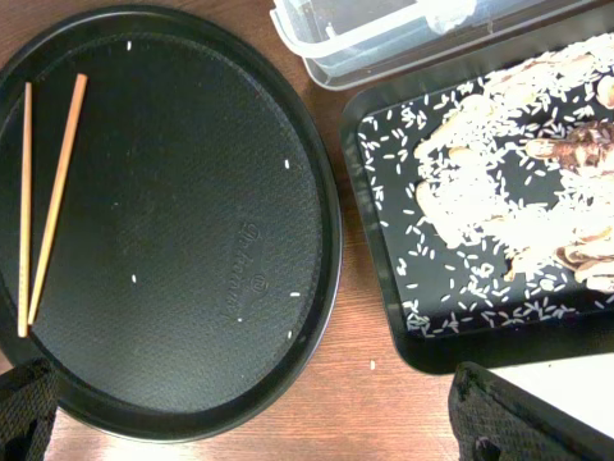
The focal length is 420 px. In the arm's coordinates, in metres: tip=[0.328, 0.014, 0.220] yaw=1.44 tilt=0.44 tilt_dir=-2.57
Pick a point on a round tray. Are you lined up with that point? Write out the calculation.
Round tray: at (193, 273)
Spot straight below the gripper: (337, 252)
Error right in the picture ≈ -0.120 m
Error up in the picture ≈ -0.027 m
Picture right, in the arm's axes = (cos(yaw), sin(yaw)) = (cos(1.44), sin(1.44)) = (0.130, 0.991)
Picture up, in the arm's axes = (-sin(yaw), cos(yaw)) = (-0.991, 0.130)
Move = error right * picture right + error up * picture up = -0.120 * (0.130, 0.991) + (-0.027) * (-0.991, 0.130) = (0.011, -0.122) m
New position = tip + move = (0.328, 0.014) + (0.011, -0.122) = (0.339, -0.108) m
Distance to move = sqrt(0.011^2 + (-0.122)^2) = 0.122 m
Lined up (within 0.02 m)? 0.122 >= 0.02, so no
